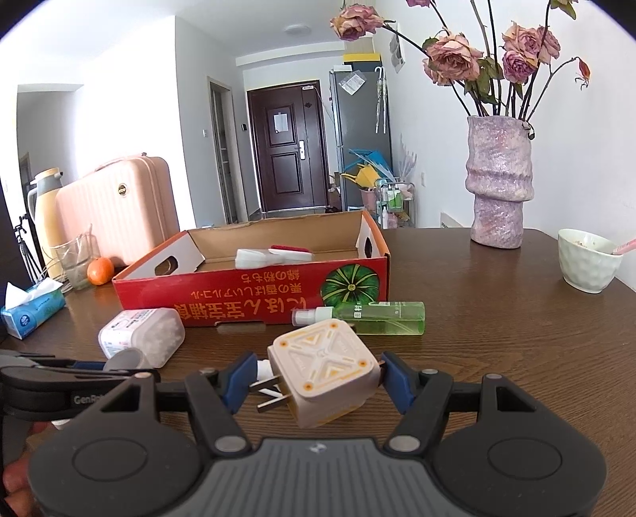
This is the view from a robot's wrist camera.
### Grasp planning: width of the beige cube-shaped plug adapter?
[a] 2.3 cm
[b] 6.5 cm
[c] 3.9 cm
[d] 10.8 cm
c

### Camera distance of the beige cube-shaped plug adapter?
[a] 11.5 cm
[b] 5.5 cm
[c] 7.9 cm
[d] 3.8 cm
a

